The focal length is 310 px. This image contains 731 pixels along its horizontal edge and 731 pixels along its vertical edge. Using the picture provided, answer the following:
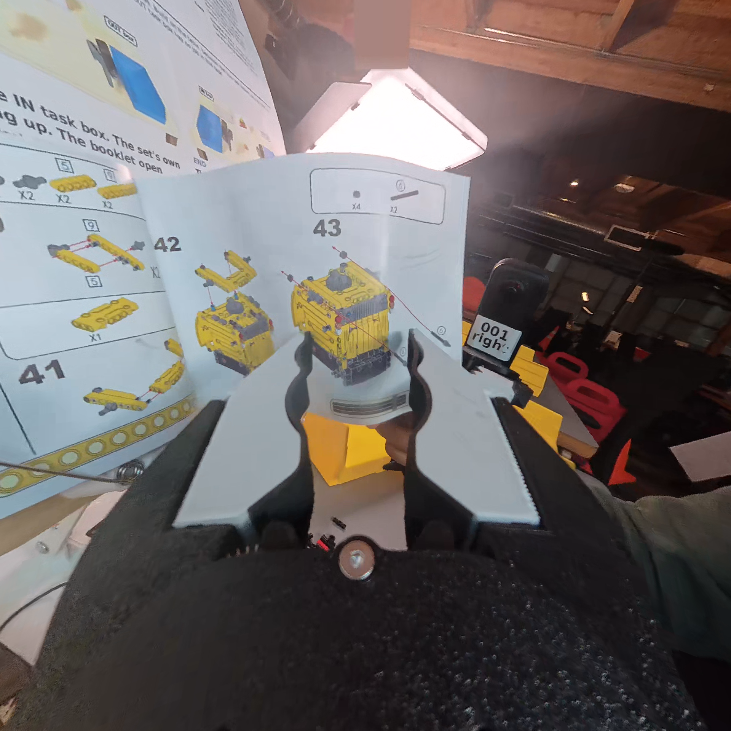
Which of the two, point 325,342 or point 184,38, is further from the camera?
point 184,38

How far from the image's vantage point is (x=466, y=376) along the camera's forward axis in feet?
0.34

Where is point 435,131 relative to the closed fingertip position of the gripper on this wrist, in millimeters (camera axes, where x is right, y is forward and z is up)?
(99, 282, 317)

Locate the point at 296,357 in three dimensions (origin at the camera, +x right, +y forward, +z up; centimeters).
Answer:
(-2.6, 11.4, 0.3)

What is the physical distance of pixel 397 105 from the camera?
1.295ft

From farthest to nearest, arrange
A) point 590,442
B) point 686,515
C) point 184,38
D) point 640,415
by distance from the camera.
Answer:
point 640,415, point 590,442, point 686,515, point 184,38

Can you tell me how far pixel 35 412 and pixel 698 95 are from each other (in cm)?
467.2

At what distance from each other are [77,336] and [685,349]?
1717mm

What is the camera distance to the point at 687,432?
2995mm

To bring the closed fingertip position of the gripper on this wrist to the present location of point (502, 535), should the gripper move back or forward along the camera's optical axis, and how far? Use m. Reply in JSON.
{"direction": "back", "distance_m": 0.093}

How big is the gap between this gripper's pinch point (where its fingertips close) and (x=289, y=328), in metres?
0.04

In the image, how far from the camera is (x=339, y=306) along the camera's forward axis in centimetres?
14.3

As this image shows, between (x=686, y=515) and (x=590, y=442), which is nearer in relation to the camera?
(x=686, y=515)

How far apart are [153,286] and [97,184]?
0.04m

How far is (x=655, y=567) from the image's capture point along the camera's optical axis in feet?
0.98

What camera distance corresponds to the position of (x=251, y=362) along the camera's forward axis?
0.562 feet

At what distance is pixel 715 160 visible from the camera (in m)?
2.89

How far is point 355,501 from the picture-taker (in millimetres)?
387

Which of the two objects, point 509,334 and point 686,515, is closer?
point 509,334

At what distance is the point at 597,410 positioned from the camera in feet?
3.69

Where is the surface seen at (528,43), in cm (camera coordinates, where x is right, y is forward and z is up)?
(159.1, 299.1, 314.3)

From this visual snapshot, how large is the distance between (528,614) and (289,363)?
0.295 ft

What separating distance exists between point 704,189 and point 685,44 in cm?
123.6

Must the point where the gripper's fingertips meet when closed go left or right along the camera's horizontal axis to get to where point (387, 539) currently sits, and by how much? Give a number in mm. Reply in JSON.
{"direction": "right", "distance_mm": 25}

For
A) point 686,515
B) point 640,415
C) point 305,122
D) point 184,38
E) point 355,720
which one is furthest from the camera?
point 640,415

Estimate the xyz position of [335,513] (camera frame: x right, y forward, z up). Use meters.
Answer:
(-0.035, 0.362, -0.174)

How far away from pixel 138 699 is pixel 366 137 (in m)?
0.58
